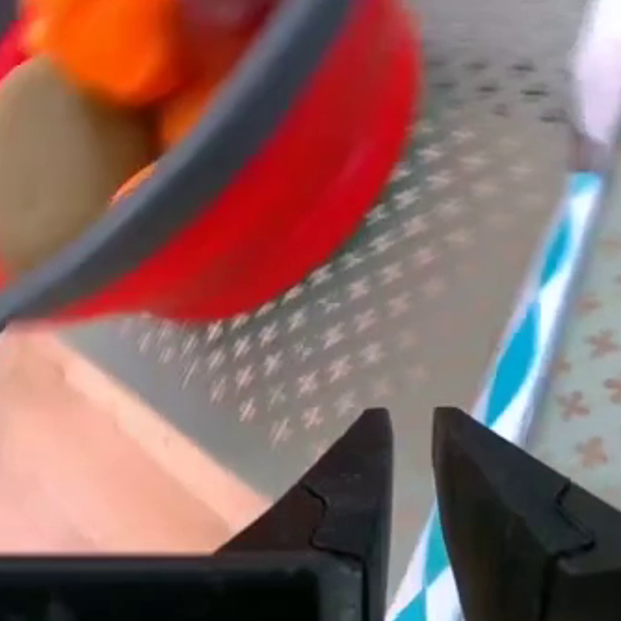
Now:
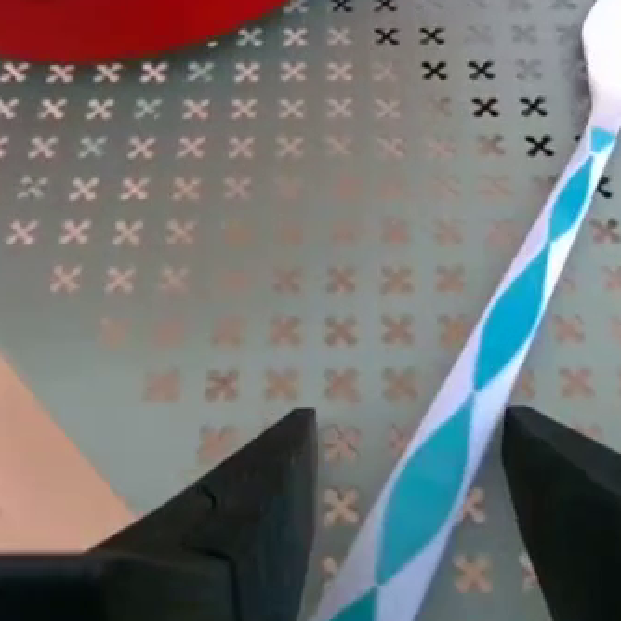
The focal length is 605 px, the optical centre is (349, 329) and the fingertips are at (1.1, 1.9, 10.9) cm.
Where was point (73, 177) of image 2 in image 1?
[299, 376]
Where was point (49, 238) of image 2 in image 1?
[299, 427]
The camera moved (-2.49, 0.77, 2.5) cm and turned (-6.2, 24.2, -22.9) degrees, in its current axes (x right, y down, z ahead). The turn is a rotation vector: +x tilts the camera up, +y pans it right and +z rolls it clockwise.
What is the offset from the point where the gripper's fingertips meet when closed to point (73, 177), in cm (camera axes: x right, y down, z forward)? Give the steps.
Same point in image 1: (299, 376)
Lens distortion: small
With the camera's turn undone = (299, 376) rotated by (6.2, -24.2, 22.9) degrees = (19, 231)
Parallax in x = 19 − 73 = -54 px
Pixels from centre = 19 − 349 = -330 px
Depth = (focal length × move right − pixels from centre × move ahead) ÷ parallax = (605 × (-2.49) − (-330) × 2.5) ÷ (-54) = (-1506.45 − (-825)) ÷ (-54) = -681.45 ÷ (-54) = 12.6 cm
Right of the camera = (x − centre x) × depth ÷ focal length = (73 − 349) × 12.6 ÷ 605 = -5.7 cm
Down from the camera = (y − centre y) × depth ÷ focal length = (177 − 329) × 12.6 ÷ 605 = -3.2 cm
Offset = (right, down, depth) − fingertips = (-5.7, -3.2, 12.6) − (1.1, 1.9, 10.9) = (-6.8, -5.1, 1.7) cm
Would the fingertips close on that exact spot? no
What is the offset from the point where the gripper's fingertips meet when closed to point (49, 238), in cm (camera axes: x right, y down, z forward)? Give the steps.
Same point in image 1: (299, 427)
Lens distortion: small
With the camera's turn undone = (299, 427) rotated by (6.2, -24.2, 22.9) degrees = (-4, 284)
Parallax in x = -4 − 49 = -53 px
Pixels from centre = -4 − 349 = -353 px
Depth = (focal length × move right − pixels from centre × move ahead) ÷ parallax = (605 × (-2.49) − (-353) × 2.5) ÷ (-53) = (-1506.45 − (-882.5)) ÷ (-53) = -623.95 ÷ (-53) = 11.8 cm
Right of the camera = (x − centre x) × depth ÷ focal length = (49 − 349) × 11.8 ÷ 605 = -5.9 cm
Down from the camera = (y − centre y) × depth ÷ focal length = (238 − 329) × 11.8 ÷ 605 = -1.8 cm
Offset = (right, down, depth) − fingertips = (-5.9, -1.8, 11.8) − (1.1, 1.9, 10.9) = (-7.0, -3.7, 0.9) cm
Would the fingertips close on that exact spot? no
